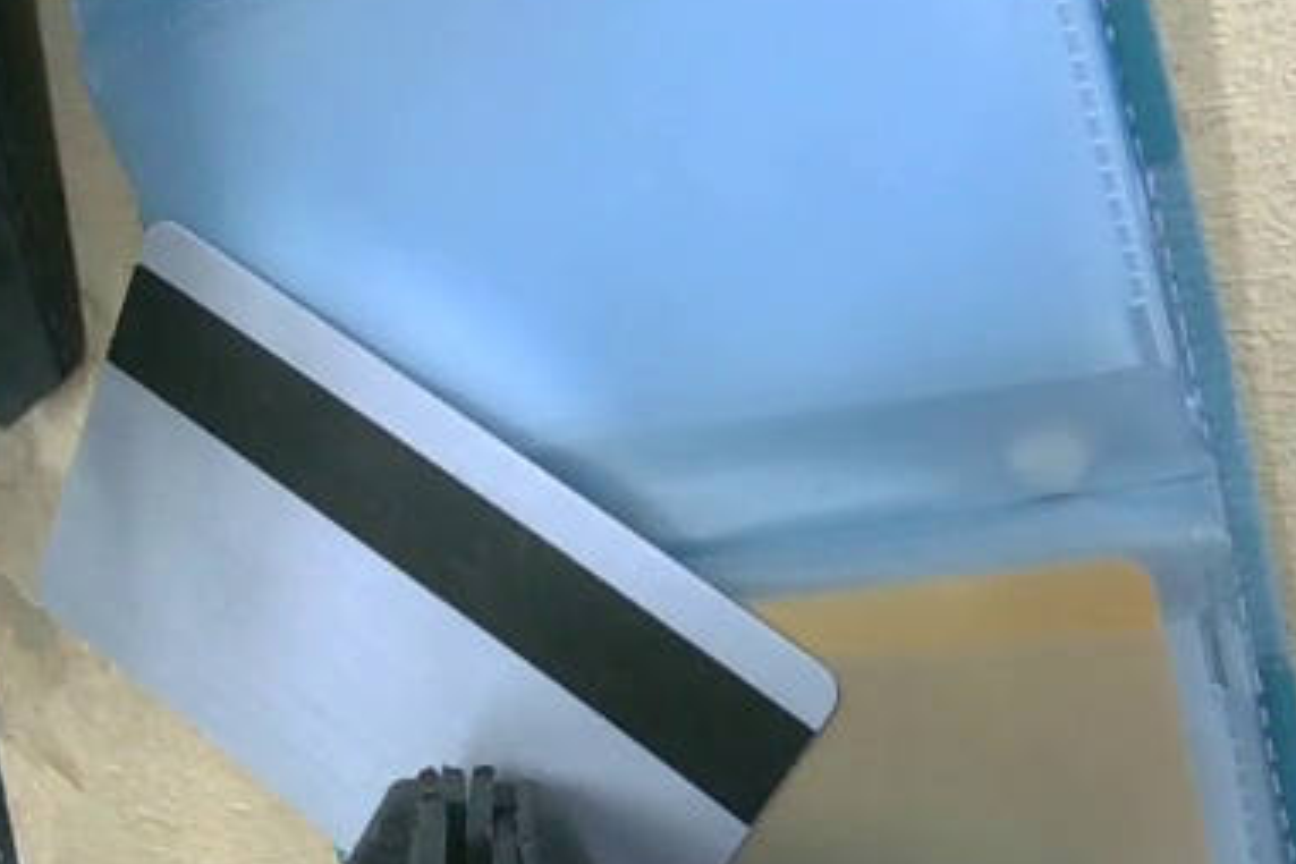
Would tapping the tan card located at (x=974, y=838) from the left move it closer to the middle of the image?
no

Suppose a toy car drives from the greyish credit card located at (x=335, y=569) straight to the photo's left side. Does it have to cross the middle of the photo?
no

Sweeping the greyish credit card located at (x=335, y=569) closer to the tan card located at (x=974, y=838): fingers go on which side of the greyish credit card located at (x=335, y=569), right or left, in the camera view?
left

